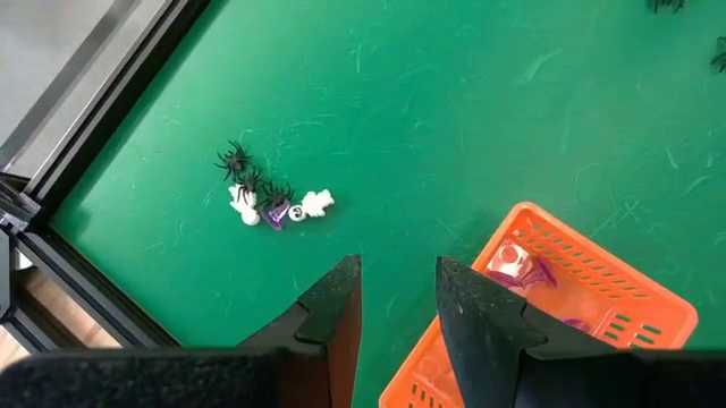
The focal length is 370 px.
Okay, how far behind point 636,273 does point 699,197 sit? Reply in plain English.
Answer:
Around 52 millimeters deeper.
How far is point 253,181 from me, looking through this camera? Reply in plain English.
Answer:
Close to 298 millimeters.
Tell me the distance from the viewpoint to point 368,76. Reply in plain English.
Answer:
Close to 299 millimeters.
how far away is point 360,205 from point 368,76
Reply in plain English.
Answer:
Somewhere around 106 millimeters.
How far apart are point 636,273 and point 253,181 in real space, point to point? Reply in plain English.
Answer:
That's roughly 267 millimeters.
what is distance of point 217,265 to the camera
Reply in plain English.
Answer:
It's about 299 millimeters away.
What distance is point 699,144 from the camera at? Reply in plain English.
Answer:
258 millimeters, roughly.
